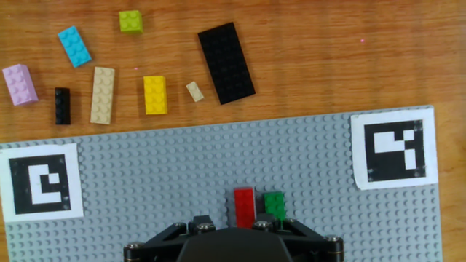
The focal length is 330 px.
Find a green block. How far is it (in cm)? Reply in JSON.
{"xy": [129, 17], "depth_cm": 27.4}
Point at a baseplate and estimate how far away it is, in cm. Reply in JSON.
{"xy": [162, 175], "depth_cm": 29.0}
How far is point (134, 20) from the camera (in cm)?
27.4
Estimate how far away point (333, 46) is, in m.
0.284
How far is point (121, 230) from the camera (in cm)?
29.3
